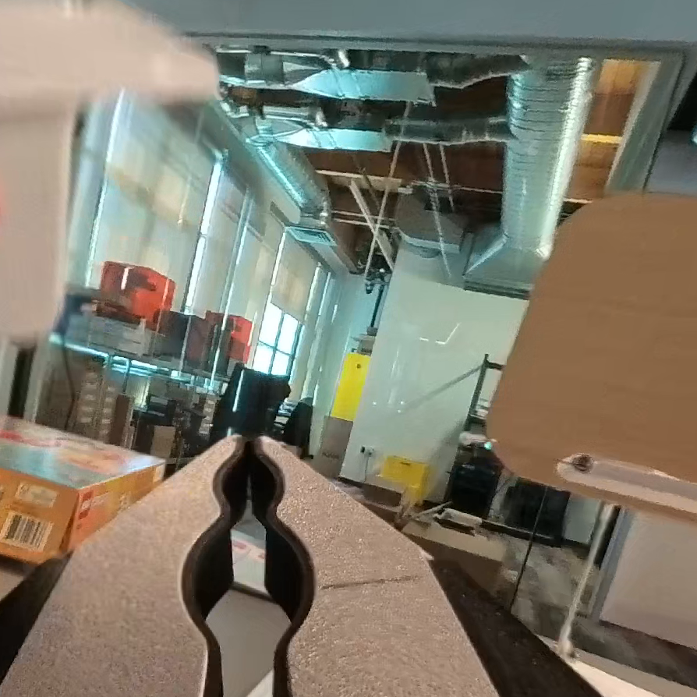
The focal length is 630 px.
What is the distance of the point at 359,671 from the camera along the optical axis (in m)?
0.071

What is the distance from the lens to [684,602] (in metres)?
3.681

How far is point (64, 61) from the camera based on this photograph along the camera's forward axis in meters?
0.116

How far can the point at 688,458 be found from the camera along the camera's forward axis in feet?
1.465

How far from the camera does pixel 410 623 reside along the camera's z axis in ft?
0.264

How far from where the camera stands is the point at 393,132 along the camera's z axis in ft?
15.629

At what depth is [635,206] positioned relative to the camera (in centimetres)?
54.8

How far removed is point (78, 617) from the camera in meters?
0.075

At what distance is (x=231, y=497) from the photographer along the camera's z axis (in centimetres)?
11.7
